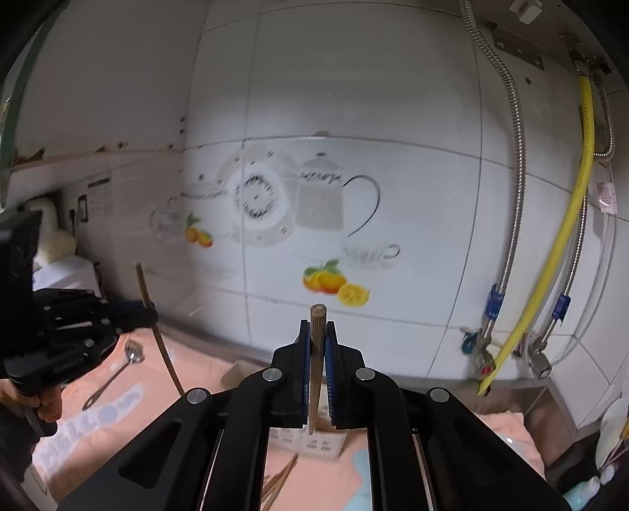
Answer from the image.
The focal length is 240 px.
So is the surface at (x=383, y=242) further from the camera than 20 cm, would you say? yes
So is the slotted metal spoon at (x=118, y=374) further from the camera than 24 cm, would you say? yes
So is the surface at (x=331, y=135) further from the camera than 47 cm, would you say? no
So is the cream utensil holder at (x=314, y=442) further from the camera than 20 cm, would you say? yes
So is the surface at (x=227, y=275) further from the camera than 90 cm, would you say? no
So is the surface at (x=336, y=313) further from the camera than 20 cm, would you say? yes
